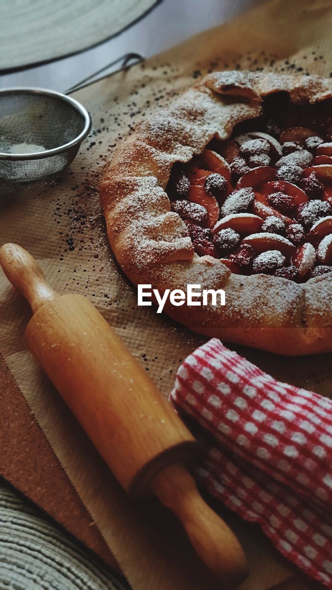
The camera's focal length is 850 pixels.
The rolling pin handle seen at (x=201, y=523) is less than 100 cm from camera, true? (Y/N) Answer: Y.
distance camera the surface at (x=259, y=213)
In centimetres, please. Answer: About 69.7 cm.
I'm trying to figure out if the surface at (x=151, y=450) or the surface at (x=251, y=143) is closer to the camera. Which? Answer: The surface at (x=151, y=450).
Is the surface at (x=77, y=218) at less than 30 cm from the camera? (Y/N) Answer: N.
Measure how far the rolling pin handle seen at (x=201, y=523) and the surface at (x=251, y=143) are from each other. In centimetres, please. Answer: About 35.9 cm.
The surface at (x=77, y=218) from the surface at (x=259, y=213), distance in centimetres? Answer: About 15.7 cm.
